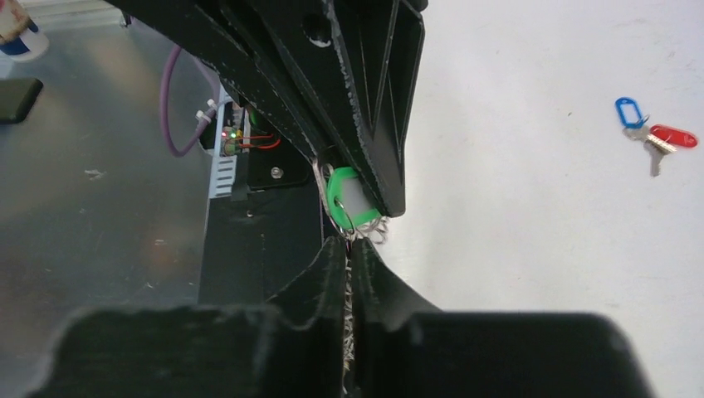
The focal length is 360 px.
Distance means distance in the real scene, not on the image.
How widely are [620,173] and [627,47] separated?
210mm

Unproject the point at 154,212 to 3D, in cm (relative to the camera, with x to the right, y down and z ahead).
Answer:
(-22.9, 1.2, 41.1)

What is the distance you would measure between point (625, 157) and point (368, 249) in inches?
16.18

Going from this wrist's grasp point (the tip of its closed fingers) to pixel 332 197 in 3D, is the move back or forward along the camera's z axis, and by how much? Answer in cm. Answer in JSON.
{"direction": "back", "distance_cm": 2.5}

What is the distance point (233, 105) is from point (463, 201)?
0.318m

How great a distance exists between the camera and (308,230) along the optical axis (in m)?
0.387

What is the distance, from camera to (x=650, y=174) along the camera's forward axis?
38.5 cm

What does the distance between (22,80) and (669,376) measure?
0.833 metres

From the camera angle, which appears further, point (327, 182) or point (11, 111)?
point (11, 111)

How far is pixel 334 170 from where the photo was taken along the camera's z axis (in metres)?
0.126

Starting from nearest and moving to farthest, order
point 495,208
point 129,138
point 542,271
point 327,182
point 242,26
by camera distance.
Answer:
point 242,26 < point 327,182 < point 542,271 < point 495,208 < point 129,138

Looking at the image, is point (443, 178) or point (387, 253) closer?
point (387, 253)

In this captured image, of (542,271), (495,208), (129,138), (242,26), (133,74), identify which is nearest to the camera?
(242,26)

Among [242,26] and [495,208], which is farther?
[495,208]

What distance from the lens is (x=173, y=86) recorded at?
505 mm

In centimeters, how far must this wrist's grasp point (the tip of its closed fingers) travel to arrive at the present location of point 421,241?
23.3

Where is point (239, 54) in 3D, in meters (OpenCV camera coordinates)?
(-0.034, -0.044, 0.107)

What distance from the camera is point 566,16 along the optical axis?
512 millimetres

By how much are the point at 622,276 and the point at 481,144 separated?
0.193 metres

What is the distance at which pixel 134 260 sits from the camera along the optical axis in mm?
385

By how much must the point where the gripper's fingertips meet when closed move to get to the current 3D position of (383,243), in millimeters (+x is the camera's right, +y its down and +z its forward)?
(34, 25, 222)

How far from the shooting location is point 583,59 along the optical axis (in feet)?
1.545

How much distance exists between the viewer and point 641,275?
1.108 ft

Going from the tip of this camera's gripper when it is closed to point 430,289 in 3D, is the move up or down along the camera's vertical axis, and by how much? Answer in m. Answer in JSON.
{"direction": "down", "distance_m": 0.067}

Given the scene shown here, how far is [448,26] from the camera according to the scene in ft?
1.706

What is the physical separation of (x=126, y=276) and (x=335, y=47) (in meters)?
0.383

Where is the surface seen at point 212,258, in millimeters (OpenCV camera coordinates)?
(-148, 60, 378)
